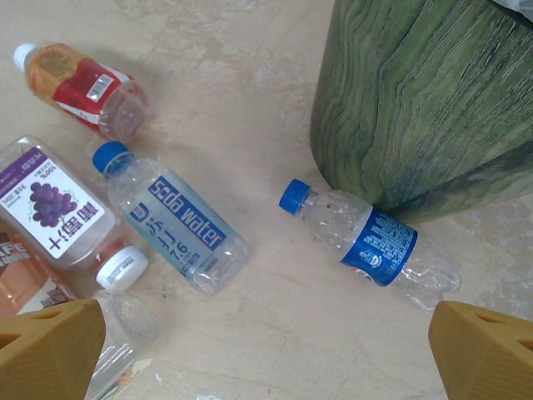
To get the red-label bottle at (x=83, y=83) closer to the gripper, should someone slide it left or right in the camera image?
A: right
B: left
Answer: A
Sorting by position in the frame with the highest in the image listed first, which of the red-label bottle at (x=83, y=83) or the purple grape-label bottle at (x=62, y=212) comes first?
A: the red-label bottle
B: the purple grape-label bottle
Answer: A
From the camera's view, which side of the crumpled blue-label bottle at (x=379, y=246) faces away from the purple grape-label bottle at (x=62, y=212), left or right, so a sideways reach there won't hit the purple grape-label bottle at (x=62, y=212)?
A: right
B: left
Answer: A
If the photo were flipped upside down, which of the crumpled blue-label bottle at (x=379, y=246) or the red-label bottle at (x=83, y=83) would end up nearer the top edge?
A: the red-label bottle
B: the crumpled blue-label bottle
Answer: B
